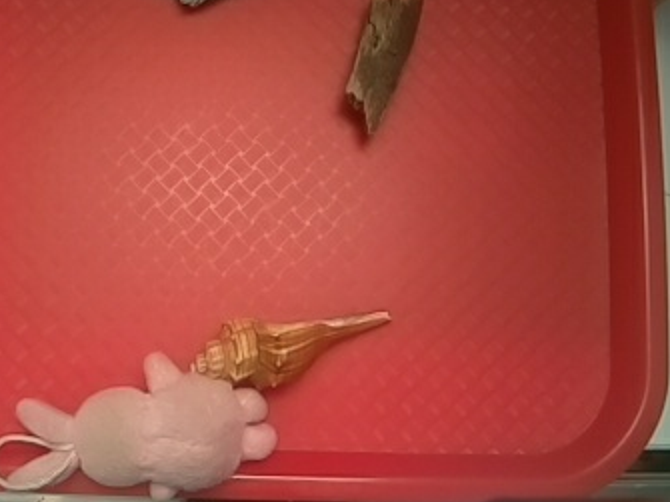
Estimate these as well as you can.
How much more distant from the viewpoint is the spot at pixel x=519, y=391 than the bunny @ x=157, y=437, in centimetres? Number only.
6.8
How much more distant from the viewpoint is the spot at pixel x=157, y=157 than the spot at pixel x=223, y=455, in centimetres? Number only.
4.1
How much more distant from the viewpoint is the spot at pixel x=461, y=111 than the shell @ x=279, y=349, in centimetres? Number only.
6.2
